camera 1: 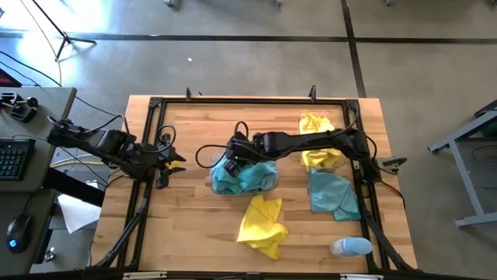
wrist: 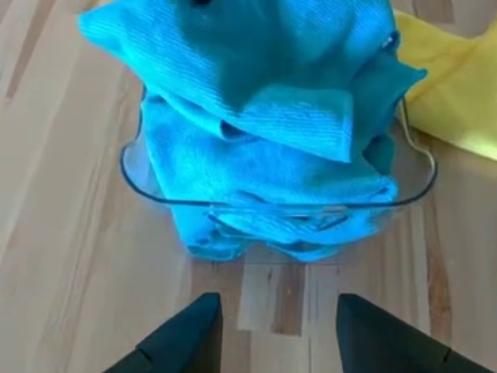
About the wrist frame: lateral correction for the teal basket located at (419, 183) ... right
